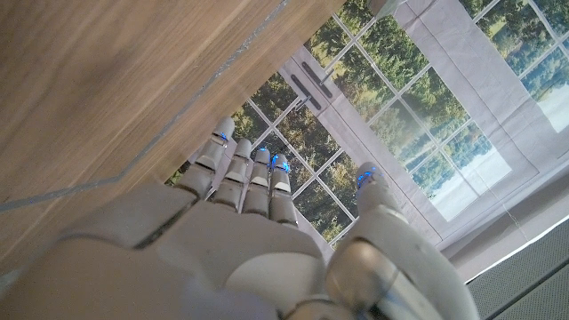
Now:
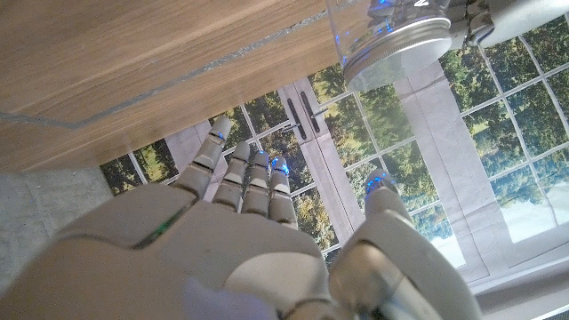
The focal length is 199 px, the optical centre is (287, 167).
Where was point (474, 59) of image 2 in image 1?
out of view
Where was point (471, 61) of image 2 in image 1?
out of view
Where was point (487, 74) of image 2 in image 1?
out of view
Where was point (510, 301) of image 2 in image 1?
out of view
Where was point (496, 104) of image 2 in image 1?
out of view
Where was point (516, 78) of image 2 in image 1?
out of view
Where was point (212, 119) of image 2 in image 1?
hidden
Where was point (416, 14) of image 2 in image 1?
out of view
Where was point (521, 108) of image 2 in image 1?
out of view
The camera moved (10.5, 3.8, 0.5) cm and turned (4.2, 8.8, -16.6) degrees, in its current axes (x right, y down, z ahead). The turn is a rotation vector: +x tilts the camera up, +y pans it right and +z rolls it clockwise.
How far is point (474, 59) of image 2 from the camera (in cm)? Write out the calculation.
Same point in image 1: out of view, so can't triangulate
Depth ≈ 58.3 cm
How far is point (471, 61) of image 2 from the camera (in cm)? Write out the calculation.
Same point in image 1: out of view, so can't triangulate
Depth ≈ 58.4 cm
